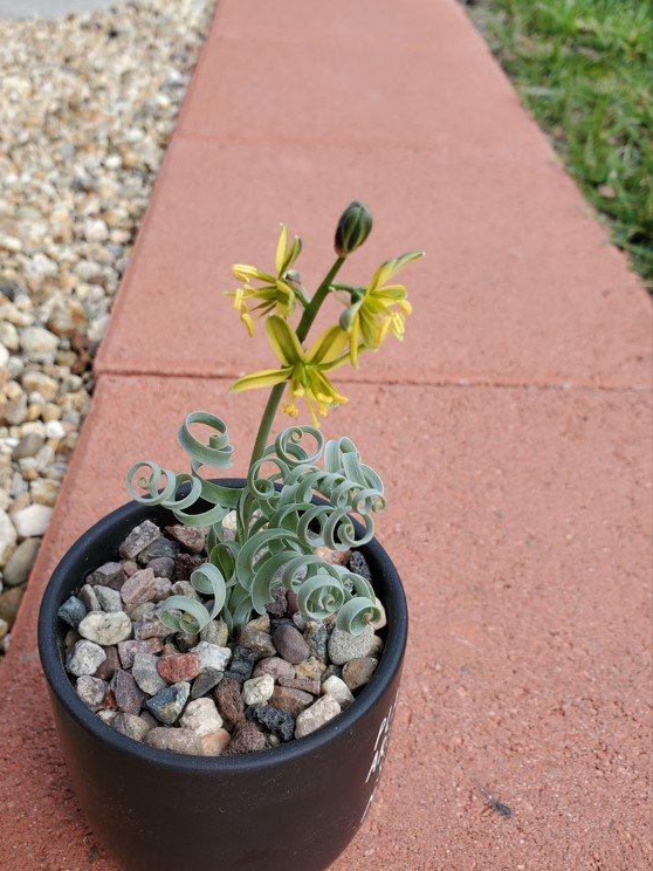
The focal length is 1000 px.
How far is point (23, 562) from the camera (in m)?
0.44
